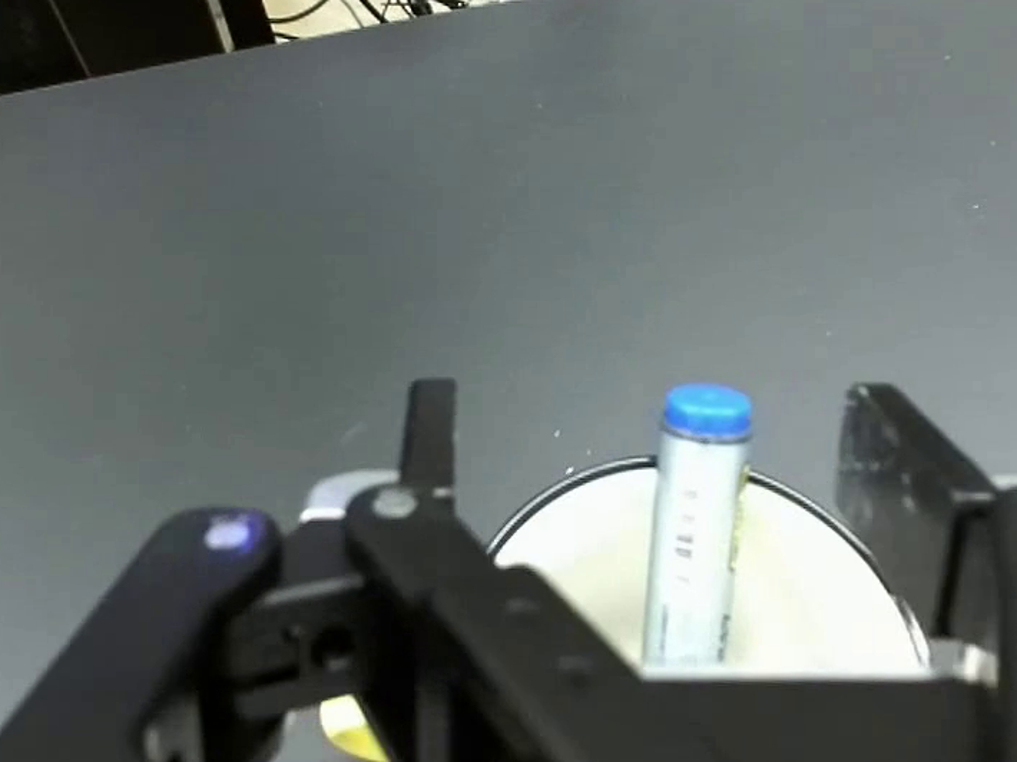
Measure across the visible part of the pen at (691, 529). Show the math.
Actual size ≈ 1.4 cm
Opposite edges: (653, 525), (734, 534)
Size in the image = √((734 - 653)² + (534 - 525)²) = 81 px
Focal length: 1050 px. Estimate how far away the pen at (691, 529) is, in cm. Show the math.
Depth = focal length × actual size / size in the image = 1050 × 1.4 / 81 = 18.1 cm
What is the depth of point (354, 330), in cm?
35.6
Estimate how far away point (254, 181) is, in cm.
39.6
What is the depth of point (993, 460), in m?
0.32
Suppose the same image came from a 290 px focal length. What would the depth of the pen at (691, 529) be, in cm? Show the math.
Depth = focal length × actual size / size in the image = 290 × 1.4 / 81 = 5.0 cm
